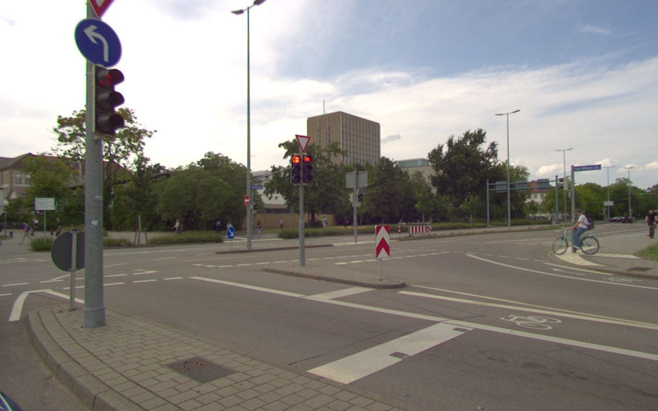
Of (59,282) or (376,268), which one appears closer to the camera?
(59,282)

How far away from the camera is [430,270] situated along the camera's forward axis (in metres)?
12.7

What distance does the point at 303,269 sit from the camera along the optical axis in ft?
38.1

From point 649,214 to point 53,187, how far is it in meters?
66.7

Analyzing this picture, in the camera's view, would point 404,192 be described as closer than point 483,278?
No

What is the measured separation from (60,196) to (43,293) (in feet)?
194

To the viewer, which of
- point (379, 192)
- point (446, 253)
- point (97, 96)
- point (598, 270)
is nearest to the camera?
point (97, 96)

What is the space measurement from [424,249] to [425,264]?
245 inches

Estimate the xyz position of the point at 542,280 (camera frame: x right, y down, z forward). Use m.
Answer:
(5.63, 1.91, 10.88)

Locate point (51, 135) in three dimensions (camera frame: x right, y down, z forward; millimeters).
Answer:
(-36342, -8922, 56128)

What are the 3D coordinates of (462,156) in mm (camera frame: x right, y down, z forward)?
(25362, -9076, 78454)

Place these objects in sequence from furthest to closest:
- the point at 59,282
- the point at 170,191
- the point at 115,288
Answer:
the point at 170,191
the point at 59,282
the point at 115,288

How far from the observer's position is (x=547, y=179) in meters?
64.5

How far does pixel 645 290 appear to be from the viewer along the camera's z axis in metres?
9.22

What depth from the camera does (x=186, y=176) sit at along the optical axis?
40524 mm

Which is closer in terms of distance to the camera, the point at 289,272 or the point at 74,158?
the point at 289,272

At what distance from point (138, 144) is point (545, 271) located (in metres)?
61.3

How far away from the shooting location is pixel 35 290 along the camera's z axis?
9288 mm

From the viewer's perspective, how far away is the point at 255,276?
11.2 meters

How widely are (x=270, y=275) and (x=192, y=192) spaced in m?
31.7

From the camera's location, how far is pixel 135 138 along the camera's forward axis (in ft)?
197

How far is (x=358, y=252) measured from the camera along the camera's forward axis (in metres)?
19.3

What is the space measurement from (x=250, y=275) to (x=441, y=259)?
7465 millimetres
